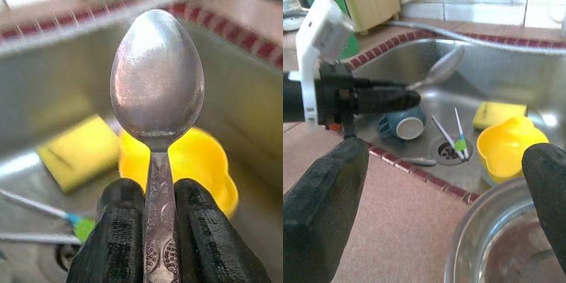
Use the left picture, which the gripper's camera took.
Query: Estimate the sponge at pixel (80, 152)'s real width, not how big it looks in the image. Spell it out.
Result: nine centimetres
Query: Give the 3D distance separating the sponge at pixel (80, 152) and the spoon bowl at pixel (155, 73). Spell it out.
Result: twenty-four centimetres
